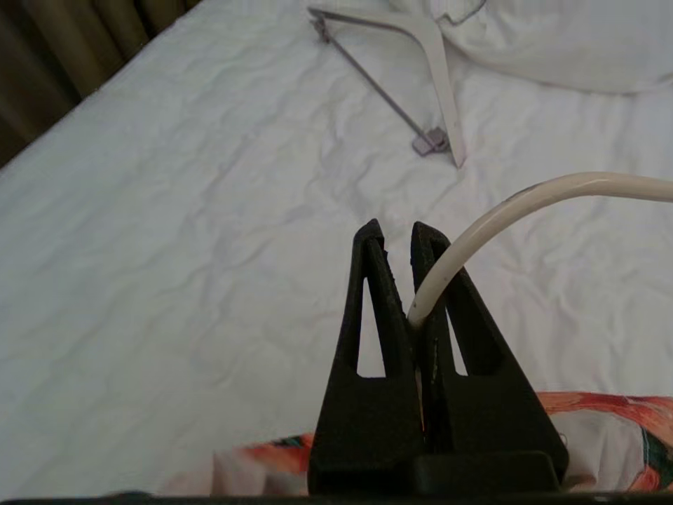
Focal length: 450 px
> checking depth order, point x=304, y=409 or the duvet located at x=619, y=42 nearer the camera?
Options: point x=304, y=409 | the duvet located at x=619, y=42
point x=304, y=409
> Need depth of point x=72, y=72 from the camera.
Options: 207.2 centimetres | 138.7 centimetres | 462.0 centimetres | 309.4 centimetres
138.7 centimetres
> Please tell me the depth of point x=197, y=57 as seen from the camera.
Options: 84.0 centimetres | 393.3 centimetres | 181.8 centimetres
84.0 centimetres
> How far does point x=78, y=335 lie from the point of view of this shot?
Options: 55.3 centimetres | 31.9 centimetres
55.3 centimetres
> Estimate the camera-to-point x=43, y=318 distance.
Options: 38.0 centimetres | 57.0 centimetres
57.0 centimetres
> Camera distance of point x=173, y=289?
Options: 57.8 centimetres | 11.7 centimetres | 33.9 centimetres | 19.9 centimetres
57.8 centimetres
